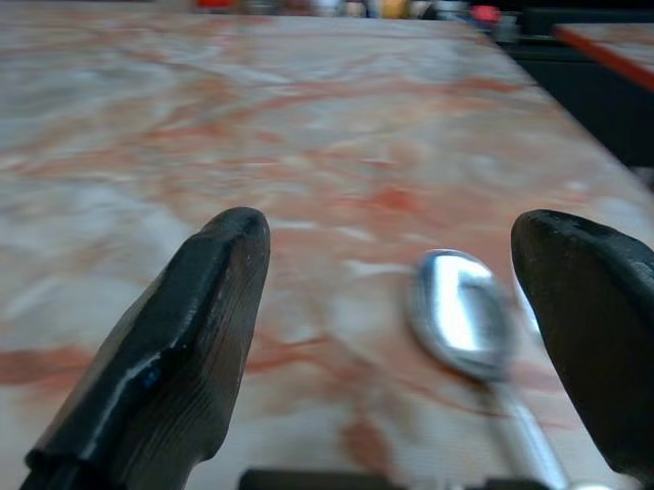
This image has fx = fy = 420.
Q: Quick one: pixel (451, 183) or the silver spoon at (460, 317), which is farther out from the camera? Format: JSON
A: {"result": "pixel (451, 183)"}
Q: Quick one: pixel (438, 115) or pixel (578, 174), which is farther out from the camera? Format: JSON
A: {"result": "pixel (438, 115)"}
Q: Quick one: pixel (413, 143) or pixel (34, 230), which is farther out from the camera? Format: JSON
A: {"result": "pixel (413, 143)"}
Q: Quick one: pixel (615, 326) or pixel (512, 462), which is farther out from the camera? Format: JSON
A: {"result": "pixel (512, 462)"}
